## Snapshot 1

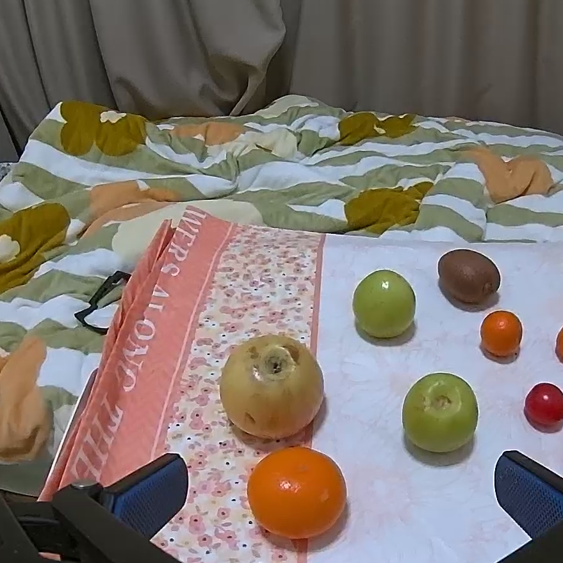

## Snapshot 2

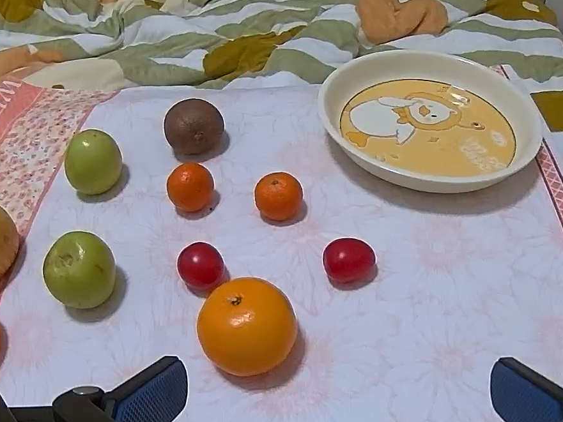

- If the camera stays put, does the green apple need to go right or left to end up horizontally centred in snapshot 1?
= left
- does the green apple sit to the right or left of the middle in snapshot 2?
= left
